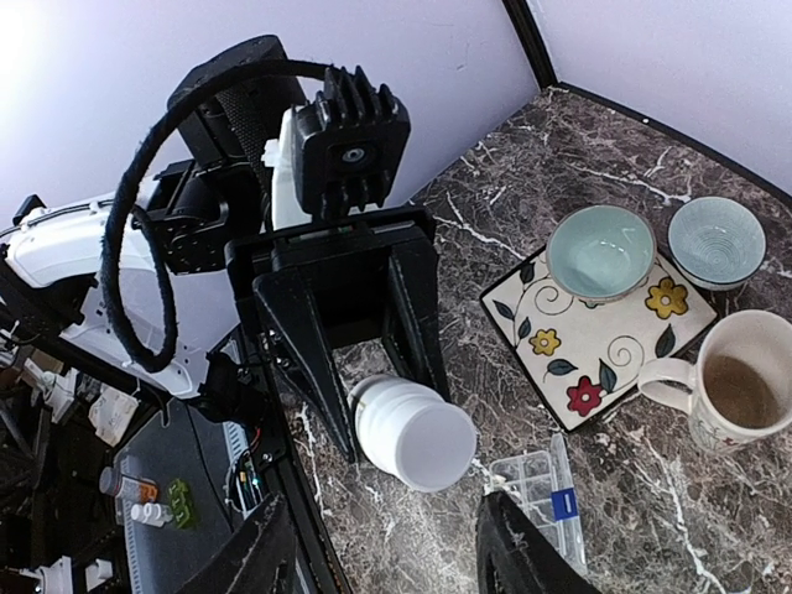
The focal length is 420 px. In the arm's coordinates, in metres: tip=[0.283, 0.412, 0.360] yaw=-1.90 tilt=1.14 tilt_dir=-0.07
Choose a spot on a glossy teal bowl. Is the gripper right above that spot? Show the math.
Glossy teal bowl: pixel (600, 248)
Spot straight below the gripper: (566, 535)
Gap right in the picture ≈ 0.105 m
Gap up in the picture ≈ 0.284 m
Picture right, in the arm's axes = (cos(yaw), sin(yaw)) = (cos(-1.90), sin(-1.90)) = (-0.323, -0.946)
Picture up, in the arm's axes = (-sin(yaw), cos(yaw)) = (0.946, -0.323)
Move = gap right × picture right + gap up × picture up = 0.105 × (-0.323, -0.946) + 0.284 × (0.946, -0.323) = (0.235, -0.191) m
Target = tip + move = (0.283, 0.412) + (0.235, -0.191) = (0.518, 0.221) m
Length of the move = √(0.235² + (-0.191)²) = 0.303 m
Lined up (within 0.02 m)? 0.303 ≥ 0.02, so no
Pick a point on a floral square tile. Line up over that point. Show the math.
Floral square tile: pixel (582, 352)
Spot straight below the gripper: (566, 535)
Gap right in the picture ≈ 0.050 m
Gap up in the picture ≈ 0.186 m
Picture right, in the arm's axes = (cos(yaw), sin(yaw)) = (cos(-1.90), sin(-1.90)) = (-0.323, -0.946)
Picture up, in the arm's axes = (-sin(yaw), cos(yaw)) = (0.946, -0.323)
Move = gap right × picture right + gap up × picture up = 0.050 × (-0.323, -0.946) + 0.186 × (0.946, -0.323) = (0.160, -0.107) m
Target = tip + move = (0.283, 0.412) + (0.160, -0.107) = (0.443, 0.305) m
Length of the move = √(0.160² + (-0.107)²) = 0.192 m
Already lined up (within 0.02 m)? 0.192 ≥ 0.02, so no
